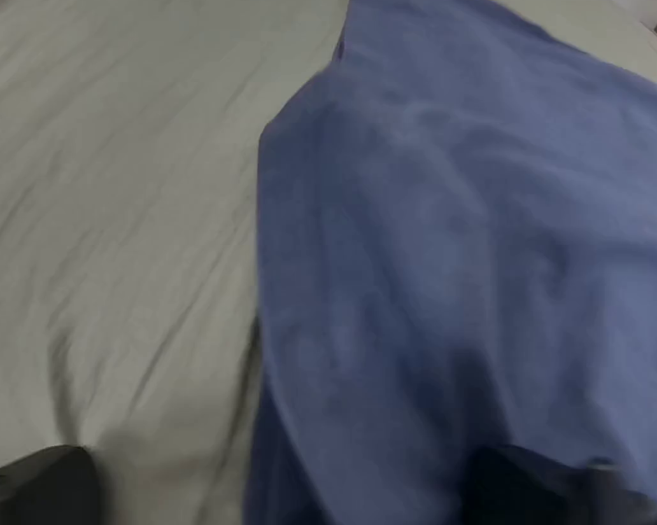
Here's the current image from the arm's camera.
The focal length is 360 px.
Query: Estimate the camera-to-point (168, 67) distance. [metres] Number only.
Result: 0.143
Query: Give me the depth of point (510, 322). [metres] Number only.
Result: 0.147
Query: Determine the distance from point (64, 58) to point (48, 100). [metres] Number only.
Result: 0.042
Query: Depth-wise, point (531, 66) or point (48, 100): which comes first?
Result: point (48, 100)
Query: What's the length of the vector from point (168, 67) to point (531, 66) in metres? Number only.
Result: 0.213
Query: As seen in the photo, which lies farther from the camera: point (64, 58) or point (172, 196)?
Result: point (64, 58)
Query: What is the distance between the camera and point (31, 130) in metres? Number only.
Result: 0.119
